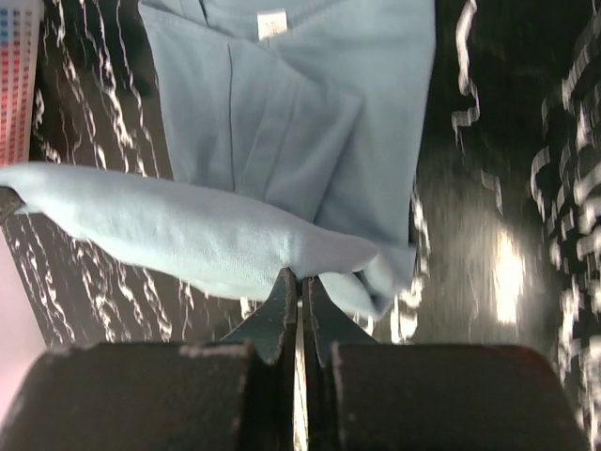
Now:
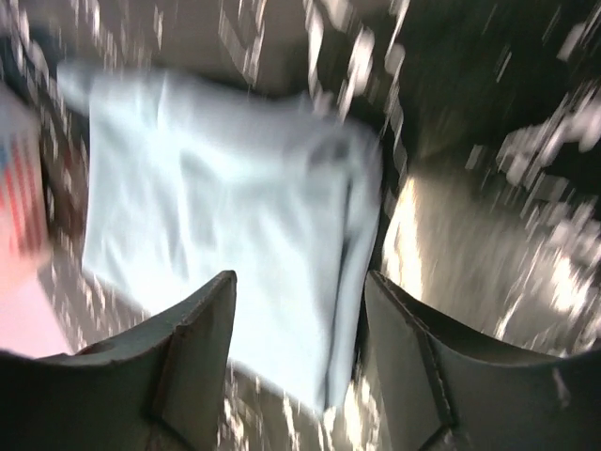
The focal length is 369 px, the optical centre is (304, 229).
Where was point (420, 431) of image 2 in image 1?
on the gripper
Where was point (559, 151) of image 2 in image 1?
out of view
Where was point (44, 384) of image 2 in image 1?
on the gripper
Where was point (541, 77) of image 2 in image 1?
out of view
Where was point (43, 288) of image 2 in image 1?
[3, 235]
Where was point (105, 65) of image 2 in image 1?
out of view
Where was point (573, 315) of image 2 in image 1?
out of view
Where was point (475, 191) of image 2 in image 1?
out of view
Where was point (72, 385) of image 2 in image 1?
on the gripper
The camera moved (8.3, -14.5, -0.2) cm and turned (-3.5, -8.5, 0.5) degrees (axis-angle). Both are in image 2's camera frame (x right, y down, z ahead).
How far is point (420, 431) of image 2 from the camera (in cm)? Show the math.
Same point in image 1: it moves with the camera, so can't triangulate
Estimated depth ≈ 8.0 cm
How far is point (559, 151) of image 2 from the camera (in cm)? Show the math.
Same point in image 1: out of view, so can't triangulate
Estimated depth ≈ 14.5 cm
